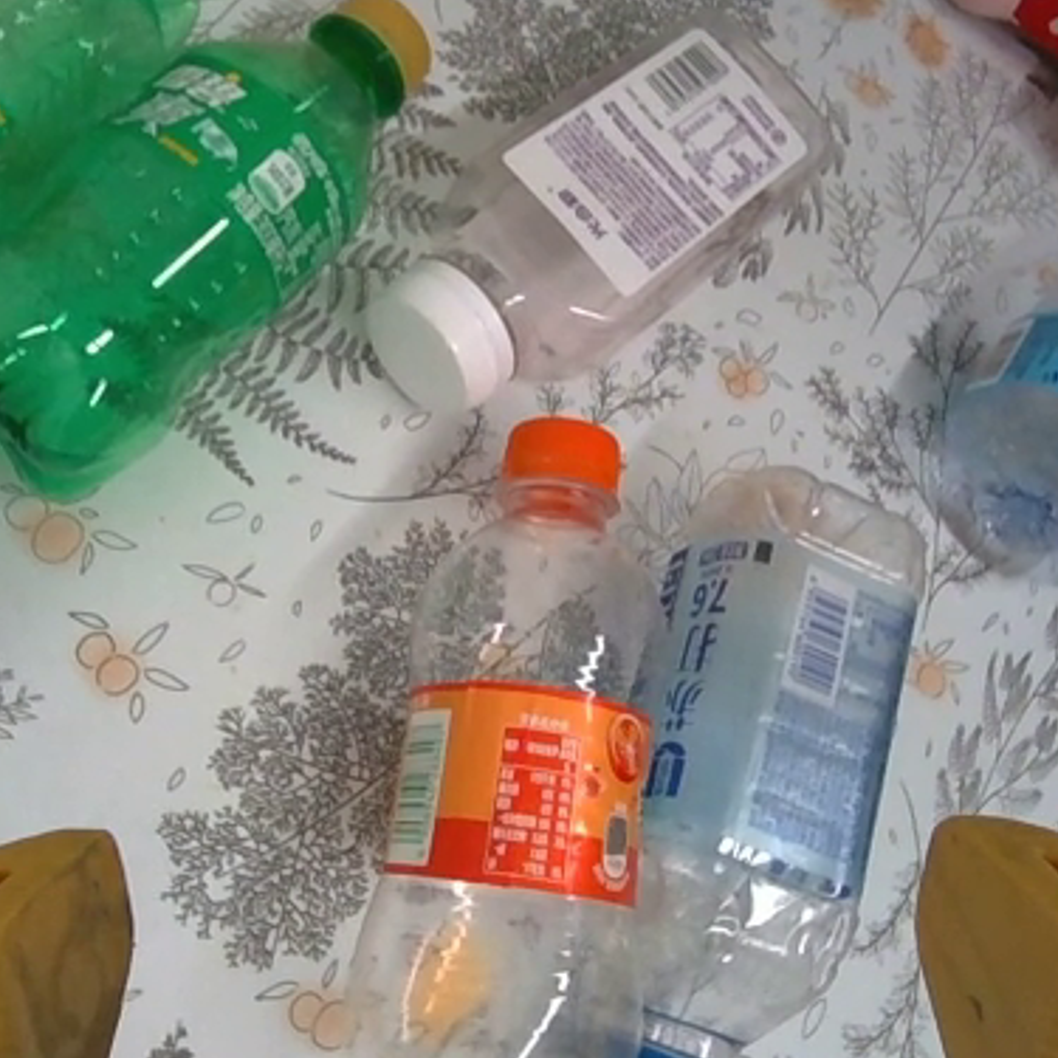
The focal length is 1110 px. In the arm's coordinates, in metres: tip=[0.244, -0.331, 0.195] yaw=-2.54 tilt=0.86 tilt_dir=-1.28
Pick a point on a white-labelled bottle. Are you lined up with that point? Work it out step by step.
White-labelled bottle: at (616, 196)
Going straight down, the gripper lands at: (262, 888)
Offset right in the picture ≈ 0.082 m
Offset up in the picture ≈ 0.181 m
Picture right, in the arm's axes = (cos(yaw), sin(yaw)) = (cos(-2.54), sin(-2.54)) = (-0.824, -0.566)
Picture up, in the arm's axes = (-sin(yaw), cos(yaw)) = (0.566, -0.824)
Move = offset right * picture right + offset up * picture up = 0.082 * (-0.824, -0.566) + 0.181 * (0.566, -0.824) = (0.035, -0.196) m
Goal = tip + move = (0.244, -0.331) + (0.035, -0.196) = (0.279, -0.527) m
Length of the move = sqrt(0.035^2 + (-0.196)^2) = 0.199 m
Lined up (within 0.02 m)? 0.199 >= 0.02, so no
